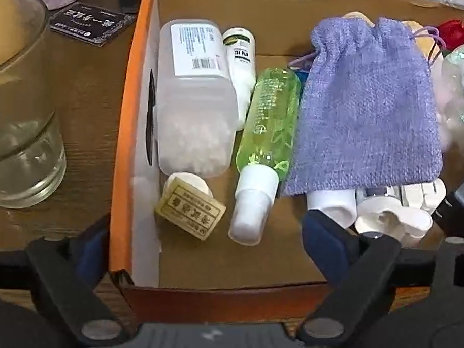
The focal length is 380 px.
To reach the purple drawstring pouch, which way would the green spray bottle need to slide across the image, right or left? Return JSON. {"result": "right"}
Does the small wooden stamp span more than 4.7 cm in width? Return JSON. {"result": false}
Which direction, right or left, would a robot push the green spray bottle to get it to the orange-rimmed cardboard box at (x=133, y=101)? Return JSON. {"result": "left"}
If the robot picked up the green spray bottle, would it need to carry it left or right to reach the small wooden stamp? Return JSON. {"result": "left"}
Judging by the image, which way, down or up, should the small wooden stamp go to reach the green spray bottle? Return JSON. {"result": "up"}
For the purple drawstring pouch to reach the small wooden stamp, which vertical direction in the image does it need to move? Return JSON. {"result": "down"}
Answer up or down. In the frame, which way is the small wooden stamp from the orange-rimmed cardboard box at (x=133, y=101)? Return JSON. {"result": "down"}
